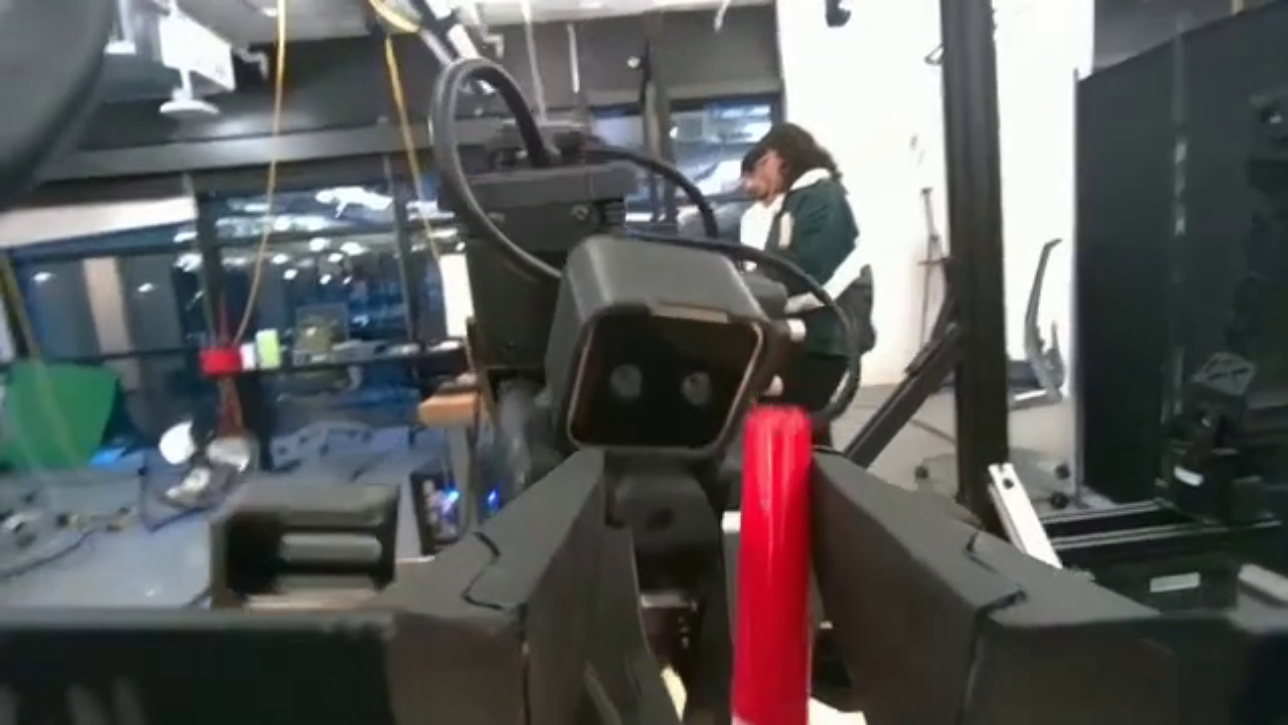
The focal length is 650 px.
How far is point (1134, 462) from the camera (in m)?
2.448
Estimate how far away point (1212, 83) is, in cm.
201.0
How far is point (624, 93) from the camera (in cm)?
433.0
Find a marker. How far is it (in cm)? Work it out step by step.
Position in the image: (775, 544)
Endpoints: (737, 563), (811, 566)
Apparent size = sqrt((811 - 737)^2 + (566 - 563)^2) = 74 px
Physical size ≈ 1.1 cm
Depth = focal length * physical size / apparent size = 650 * 1.1 / 74 = 9.7 cm
